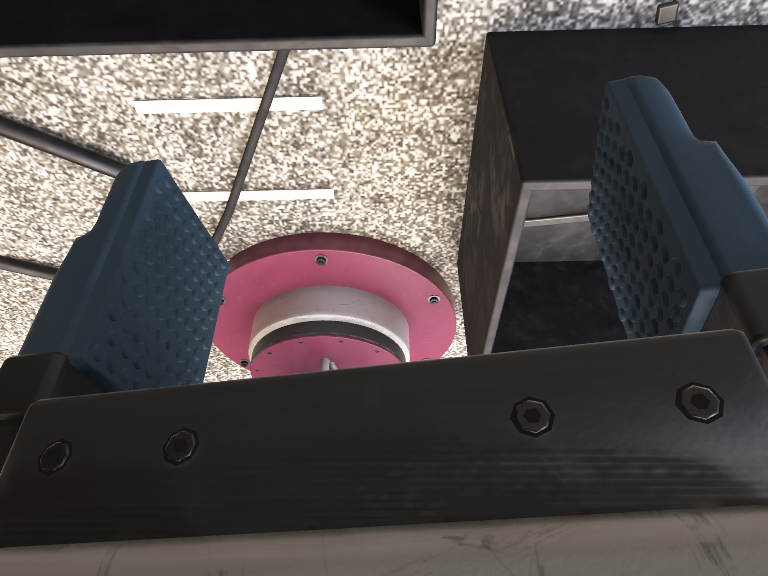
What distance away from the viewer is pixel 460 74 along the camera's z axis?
778 millimetres

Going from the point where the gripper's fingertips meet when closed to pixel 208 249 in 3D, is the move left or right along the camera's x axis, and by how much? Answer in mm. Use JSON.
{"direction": "left", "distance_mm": 45}

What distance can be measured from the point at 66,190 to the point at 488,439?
1.066 metres

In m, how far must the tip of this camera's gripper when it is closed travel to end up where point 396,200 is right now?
0.851

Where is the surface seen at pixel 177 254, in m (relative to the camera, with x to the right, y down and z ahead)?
(-0.047, -0.008, 0.123)

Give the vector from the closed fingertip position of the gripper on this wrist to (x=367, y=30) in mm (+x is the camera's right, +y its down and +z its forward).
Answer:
(-15, -200, 344)

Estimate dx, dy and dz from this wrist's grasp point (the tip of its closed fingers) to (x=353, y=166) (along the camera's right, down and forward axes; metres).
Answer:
(-0.051, -0.179, 0.779)

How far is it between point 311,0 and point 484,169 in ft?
1.123

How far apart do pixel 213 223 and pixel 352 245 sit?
261 millimetres

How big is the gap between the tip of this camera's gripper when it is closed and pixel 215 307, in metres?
0.053

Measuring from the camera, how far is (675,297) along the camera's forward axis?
0.272 ft

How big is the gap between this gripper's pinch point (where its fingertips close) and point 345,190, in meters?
0.837

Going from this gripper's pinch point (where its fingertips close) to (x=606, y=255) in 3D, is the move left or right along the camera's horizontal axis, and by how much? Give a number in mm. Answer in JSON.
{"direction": "right", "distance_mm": 50}

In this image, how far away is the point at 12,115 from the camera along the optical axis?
82.7 cm

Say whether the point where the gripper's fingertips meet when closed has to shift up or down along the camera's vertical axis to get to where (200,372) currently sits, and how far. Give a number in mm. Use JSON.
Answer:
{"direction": "down", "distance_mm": 43}

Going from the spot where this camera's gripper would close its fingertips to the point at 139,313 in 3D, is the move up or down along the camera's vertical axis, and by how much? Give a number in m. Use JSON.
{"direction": "down", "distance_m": 0.029}

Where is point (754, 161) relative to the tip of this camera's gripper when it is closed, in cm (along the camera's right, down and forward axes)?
(37.7, -10.5, 42.6)

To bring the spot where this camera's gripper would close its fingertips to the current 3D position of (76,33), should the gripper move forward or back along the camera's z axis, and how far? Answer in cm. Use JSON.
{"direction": "forward", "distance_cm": 35.3}

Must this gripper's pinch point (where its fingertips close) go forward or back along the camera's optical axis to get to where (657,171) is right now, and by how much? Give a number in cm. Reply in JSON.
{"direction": "back", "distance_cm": 3.9}

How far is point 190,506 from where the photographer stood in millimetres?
64
